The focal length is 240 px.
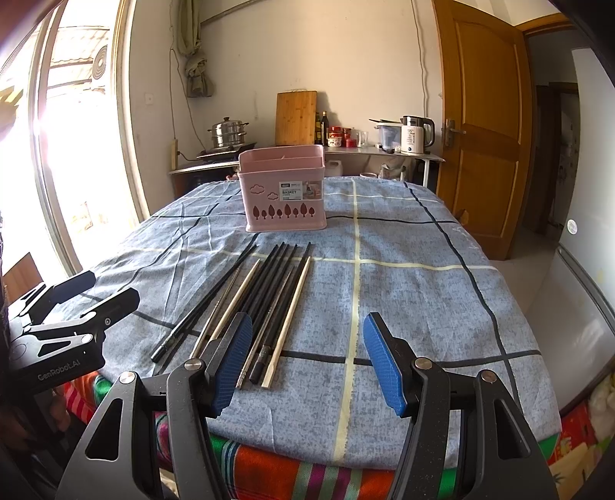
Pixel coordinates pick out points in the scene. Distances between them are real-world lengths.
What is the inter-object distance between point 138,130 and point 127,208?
549 millimetres

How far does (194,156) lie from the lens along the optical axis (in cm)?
167.3

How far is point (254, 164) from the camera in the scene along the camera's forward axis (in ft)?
1.309

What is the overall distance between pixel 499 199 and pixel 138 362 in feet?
6.402

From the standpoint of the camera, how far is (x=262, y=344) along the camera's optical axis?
211mm

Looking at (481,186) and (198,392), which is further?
(481,186)

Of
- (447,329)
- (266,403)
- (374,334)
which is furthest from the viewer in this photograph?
(447,329)

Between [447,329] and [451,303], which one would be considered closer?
[447,329]

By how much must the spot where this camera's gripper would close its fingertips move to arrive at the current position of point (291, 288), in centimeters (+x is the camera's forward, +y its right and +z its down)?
(14.9, -1.8, -0.1)

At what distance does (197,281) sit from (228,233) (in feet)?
0.441

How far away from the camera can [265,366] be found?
0.189m

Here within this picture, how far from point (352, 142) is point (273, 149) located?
4.241 feet

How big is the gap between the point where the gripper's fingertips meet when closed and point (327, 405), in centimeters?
8.2

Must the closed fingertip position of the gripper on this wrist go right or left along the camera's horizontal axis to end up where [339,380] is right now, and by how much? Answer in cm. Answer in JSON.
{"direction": "right", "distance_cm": 2.7}

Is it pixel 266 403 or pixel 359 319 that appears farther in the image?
pixel 359 319

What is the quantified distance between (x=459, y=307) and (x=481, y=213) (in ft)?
5.211

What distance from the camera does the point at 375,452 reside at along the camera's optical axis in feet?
0.383

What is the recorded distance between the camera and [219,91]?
151.5cm

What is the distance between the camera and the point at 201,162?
4.822 ft

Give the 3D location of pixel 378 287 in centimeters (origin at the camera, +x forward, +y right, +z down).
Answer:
(27.2, 8.6, 3.5)

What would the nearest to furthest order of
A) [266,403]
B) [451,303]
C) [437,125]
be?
1. [266,403]
2. [451,303]
3. [437,125]

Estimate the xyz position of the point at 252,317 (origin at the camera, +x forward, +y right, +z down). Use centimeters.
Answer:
(23.8, -5.6, 6.2)

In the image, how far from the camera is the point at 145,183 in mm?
1267

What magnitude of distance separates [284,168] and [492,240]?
70.24 inches

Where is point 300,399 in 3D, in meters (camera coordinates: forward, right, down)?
(0.161, -0.004, 0.110)

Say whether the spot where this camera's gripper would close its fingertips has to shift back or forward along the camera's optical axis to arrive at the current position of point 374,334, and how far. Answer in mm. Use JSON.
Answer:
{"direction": "back", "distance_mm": 30}

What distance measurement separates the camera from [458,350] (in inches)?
6.95
